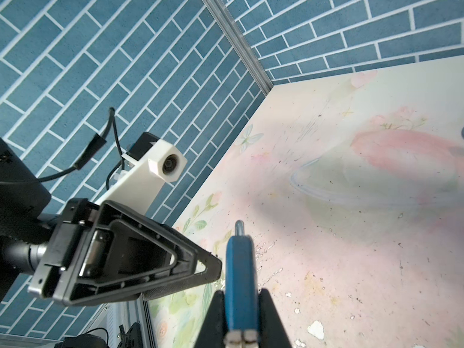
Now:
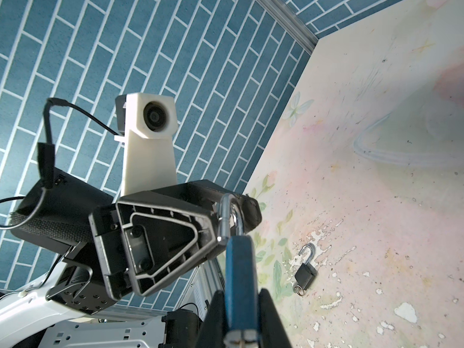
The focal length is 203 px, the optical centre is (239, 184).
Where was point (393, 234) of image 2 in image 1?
[313, 258]
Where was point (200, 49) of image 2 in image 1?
[165, 58]
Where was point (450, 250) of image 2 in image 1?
[352, 274]
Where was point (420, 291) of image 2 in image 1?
[328, 309]
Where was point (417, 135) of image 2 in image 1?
[337, 178]
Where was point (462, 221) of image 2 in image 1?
[362, 250]
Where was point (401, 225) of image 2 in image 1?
[319, 251]
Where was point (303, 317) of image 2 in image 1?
hidden
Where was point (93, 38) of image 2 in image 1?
[39, 5]
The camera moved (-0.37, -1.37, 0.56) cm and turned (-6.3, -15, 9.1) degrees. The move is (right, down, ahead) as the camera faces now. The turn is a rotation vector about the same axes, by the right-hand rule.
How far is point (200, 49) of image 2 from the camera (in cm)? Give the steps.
Match in image 1: (165, 58)
Lens distortion: small, but non-square pixels can throw off triangulation
Depth ~ 55.8 cm
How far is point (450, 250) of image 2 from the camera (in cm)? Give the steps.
Match in image 1: (352, 274)
Lens distortion: small, but non-square pixels can throw off triangulation
Depth ~ 22.0 cm
